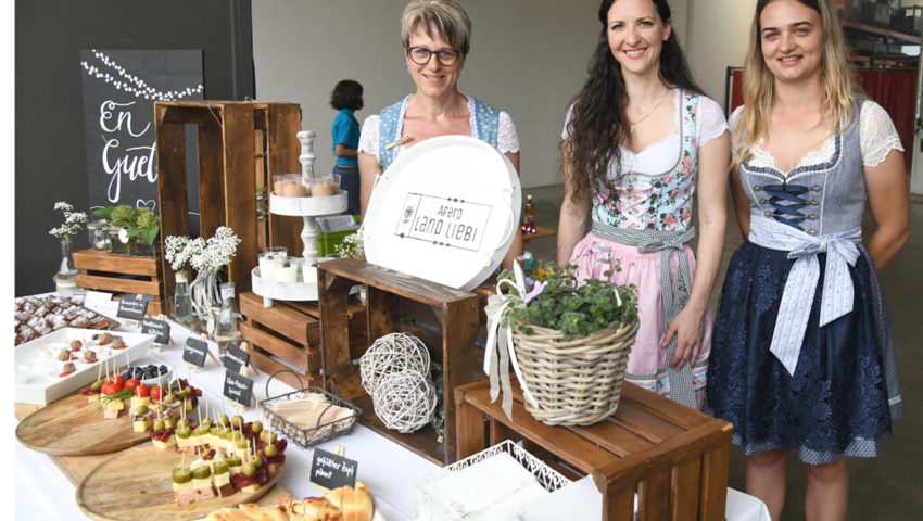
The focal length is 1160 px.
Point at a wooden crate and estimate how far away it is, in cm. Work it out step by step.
Pixel: (228, 174)
Endpoints: (224, 102), (239, 291)
Size in pixels = √((239 - 224)² + (291 - 102)²) = 190 px
Physical size ≈ 48.2 cm
Distance from the camera = focal length × physical size / size in pixels = 1160 × 48.2 / 190 = 294.3 cm
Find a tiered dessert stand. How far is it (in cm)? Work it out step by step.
Pixel: (307, 232)
Endpoints: (286, 300), (316, 135)
Size in pixels = √((316 - 286)² + (300 - 135)²) = 168 px
Physical size ≈ 37.4 cm
Distance from the camera = focal length × physical size / size in pixels = 1160 × 37.4 / 168 = 258.2 cm
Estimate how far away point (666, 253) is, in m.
2.496
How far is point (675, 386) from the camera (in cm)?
251.8
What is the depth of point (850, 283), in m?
2.429
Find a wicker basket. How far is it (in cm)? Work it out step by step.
Pixel: (573, 372)
Endpoints: (525, 379), (624, 366)
Size in pixels = √((624 - 525)² + (379 - 366)²) = 100 px
Physical size ≈ 16.2 cm
Distance from the camera = focal length × physical size / size in pixels = 1160 × 16.2 / 100 = 187.9 cm
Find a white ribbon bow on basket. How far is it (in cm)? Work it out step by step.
Pixel: (504, 339)
Endpoints: (506, 416), (514, 263)
Size in pixels = √((514 - 506)² + (416 - 263)²) = 153 px
Physical size ≈ 25.3 cm
Distance from the camera = focal length × physical size / size in pixels = 1160 × 25.3 / 153 = 191.8 cm
